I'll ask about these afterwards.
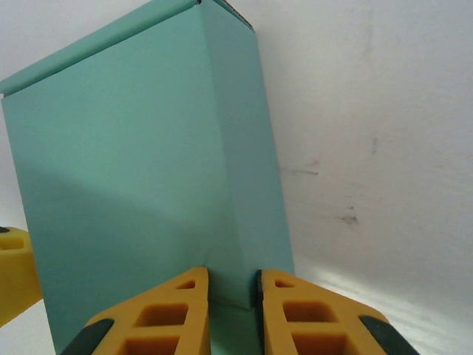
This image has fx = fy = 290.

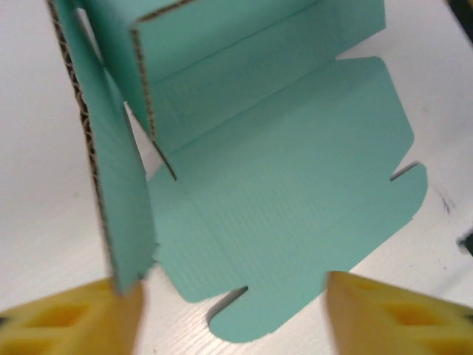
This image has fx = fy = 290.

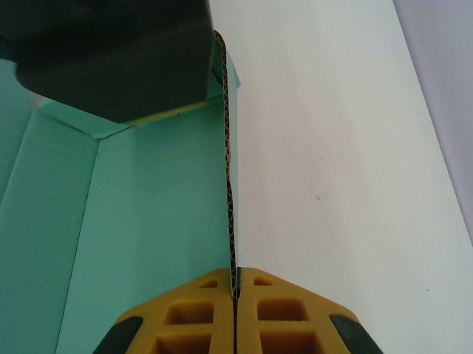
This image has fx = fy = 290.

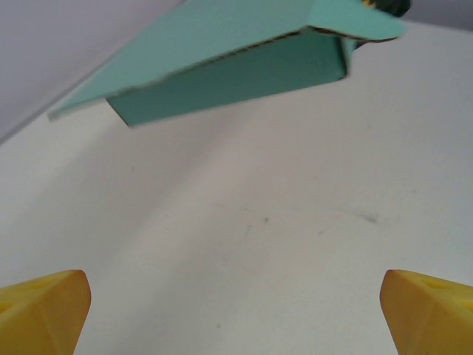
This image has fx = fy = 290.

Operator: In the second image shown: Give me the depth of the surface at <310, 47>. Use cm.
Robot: 21.0
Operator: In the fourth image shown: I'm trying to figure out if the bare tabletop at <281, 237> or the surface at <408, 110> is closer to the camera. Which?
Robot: bare tabletop at <281, 237>
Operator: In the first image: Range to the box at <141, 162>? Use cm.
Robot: 9.2
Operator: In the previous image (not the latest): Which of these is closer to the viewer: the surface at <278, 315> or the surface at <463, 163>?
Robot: surface at <278, 315>
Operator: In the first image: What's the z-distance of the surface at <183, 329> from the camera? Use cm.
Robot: 6.0
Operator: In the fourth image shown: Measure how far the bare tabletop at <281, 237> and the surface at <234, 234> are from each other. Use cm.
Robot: 5.5
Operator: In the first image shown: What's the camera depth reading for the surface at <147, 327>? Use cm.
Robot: 6.1
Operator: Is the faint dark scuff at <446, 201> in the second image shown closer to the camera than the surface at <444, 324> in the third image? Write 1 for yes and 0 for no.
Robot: 1
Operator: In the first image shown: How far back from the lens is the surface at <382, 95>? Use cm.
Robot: 9.4
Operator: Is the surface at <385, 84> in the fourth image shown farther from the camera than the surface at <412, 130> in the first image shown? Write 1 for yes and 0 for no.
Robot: 1
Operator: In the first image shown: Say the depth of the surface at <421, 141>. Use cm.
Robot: 9.1
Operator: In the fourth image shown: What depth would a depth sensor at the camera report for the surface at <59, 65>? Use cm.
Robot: 53.3
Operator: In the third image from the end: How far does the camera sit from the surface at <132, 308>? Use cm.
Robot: 8.3
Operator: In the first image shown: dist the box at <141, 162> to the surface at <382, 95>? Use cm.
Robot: 8.1
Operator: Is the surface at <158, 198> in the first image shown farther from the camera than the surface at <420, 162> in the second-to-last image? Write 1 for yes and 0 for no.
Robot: 0
